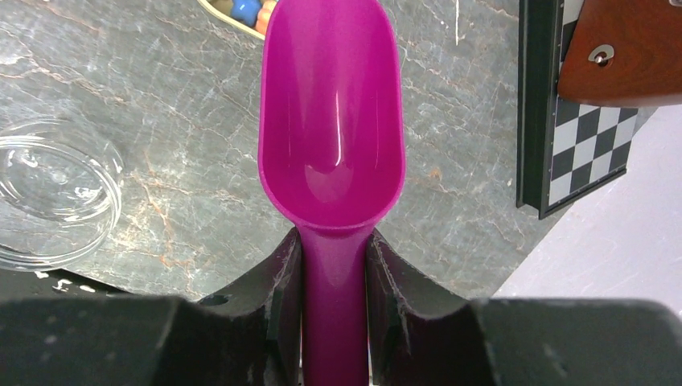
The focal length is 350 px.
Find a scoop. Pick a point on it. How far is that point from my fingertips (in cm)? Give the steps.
Where the fingertips would meet: pixel (335, 233), depth ~ 15.0 cm
Scoop: pixel (330, 141), depth ~ 15.6 cm
Forward = object depth - fingertip depth = 15.6 - 15.0 = 0.6 cm
Right of the fingertips ~ -0.3 cm
Down from the fingertips ~ -4.1 cm
Distance = sqrt(forward**2 + right**2 + down**2) = sqrt(0.6**2 + (-0.3)**2 + (-4.1)**2) = 4.2 cm
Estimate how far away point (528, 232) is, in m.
0.506
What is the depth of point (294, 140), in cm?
15.3
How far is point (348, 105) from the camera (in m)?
0.157
